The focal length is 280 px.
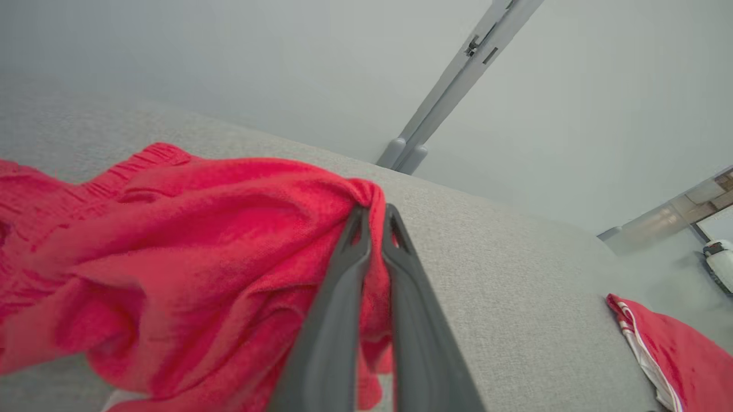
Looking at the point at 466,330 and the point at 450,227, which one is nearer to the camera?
the point at 466,330

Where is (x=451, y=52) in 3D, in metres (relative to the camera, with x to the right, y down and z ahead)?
(0.158, -0.262, 0.500)

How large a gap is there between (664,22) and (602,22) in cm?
13.0

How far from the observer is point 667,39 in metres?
0.498

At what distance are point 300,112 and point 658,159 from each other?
38.00 inches

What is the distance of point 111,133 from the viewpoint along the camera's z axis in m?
0.205

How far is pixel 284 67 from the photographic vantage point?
49.0cm

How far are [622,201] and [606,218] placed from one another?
9.2 cm

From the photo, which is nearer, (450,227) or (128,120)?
(128,120)

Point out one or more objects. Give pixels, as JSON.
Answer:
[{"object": "striped garment", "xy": [669, 348]}]

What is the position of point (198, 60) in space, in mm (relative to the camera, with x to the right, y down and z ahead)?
(-281, -232, 465)

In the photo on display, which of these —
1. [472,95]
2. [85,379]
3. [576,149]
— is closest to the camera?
[85,379]

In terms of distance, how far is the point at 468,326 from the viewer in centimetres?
24.0

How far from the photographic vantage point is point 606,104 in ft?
1.990

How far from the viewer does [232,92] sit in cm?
51.3

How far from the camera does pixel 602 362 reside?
0.979ft

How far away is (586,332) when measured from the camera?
318mm

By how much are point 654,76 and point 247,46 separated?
821 mm
